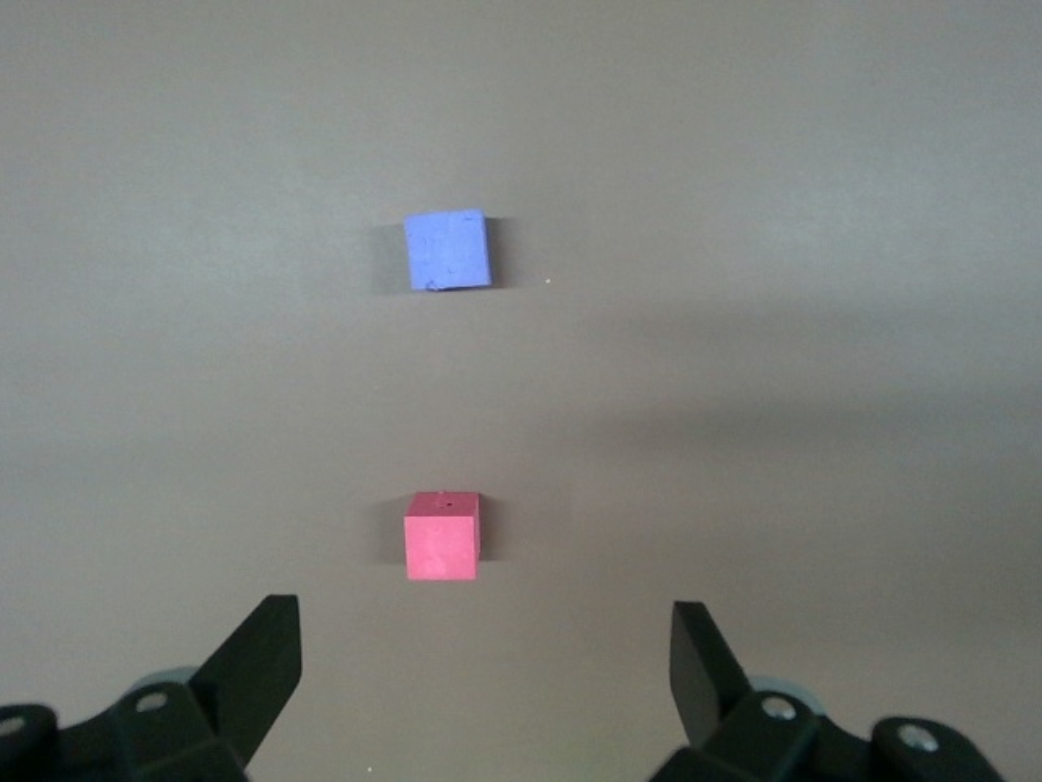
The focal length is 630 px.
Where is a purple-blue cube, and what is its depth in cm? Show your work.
Pixel: (446, 243)
Edges: (409, 254), (485, 247)
Span in the image = sqrt((485 - 409)**2 + (254 - 247)**2) = 76 px
Real span ~ 6.1 cm
Depth = focal length * real span / span in the image = 630 * 6.1 / 76 = 50.6 cm
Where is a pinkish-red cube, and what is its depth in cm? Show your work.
Pixel: (443, 533)
Edges: (442, 492), (442, 579)
Span in the image = 579 - 492 = 87 px
Real span ~ 7.8 cm
Depth = focal length * real span / span in the image = 630 * 7.8 / 87 = 56.5 cm
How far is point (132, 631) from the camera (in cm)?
62.3
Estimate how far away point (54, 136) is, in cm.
53.4
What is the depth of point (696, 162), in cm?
54.2
